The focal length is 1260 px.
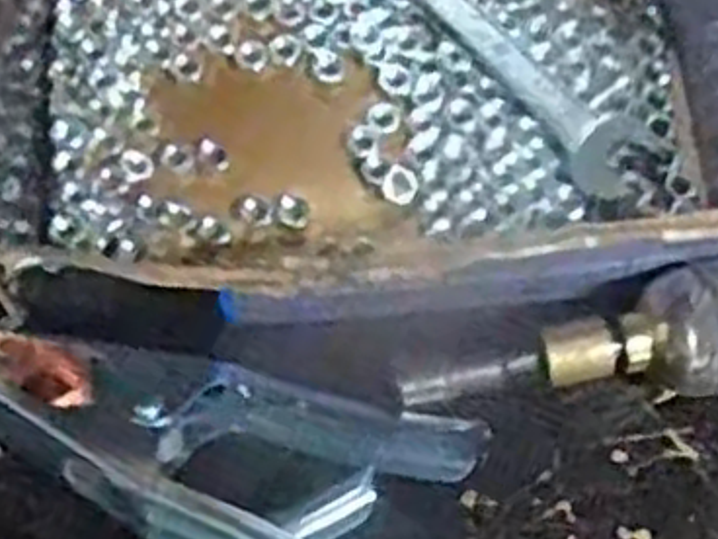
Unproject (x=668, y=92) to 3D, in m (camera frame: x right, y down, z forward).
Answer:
(0.113, -0.065, 0.458)

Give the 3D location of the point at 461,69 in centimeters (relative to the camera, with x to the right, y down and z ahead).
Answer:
(3.7, -7.2, 45.7)

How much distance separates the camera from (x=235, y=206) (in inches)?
17.10

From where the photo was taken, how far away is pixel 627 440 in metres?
0.40

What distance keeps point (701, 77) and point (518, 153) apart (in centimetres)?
8.0

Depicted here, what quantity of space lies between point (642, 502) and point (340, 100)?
6.91 inches

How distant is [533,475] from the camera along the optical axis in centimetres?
39.8

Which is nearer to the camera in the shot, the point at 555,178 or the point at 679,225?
the point at 679,225

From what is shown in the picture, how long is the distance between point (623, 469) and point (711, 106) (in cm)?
14.4

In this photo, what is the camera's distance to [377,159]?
0.44 m

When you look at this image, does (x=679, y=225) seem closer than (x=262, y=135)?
Yes

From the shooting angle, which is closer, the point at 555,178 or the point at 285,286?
the point at 285,286

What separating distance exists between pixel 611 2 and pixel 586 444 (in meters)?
0.17

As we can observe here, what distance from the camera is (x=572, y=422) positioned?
1.334 ft

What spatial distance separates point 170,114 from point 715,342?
204 millimetres

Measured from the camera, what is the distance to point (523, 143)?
0.44m

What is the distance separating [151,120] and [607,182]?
0.529 feet

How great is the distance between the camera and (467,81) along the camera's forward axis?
1.492 feet

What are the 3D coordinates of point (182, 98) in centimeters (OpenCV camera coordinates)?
(-6.2, -6.0, 45.3)

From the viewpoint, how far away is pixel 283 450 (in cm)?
39.2

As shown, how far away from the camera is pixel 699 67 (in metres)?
0.46
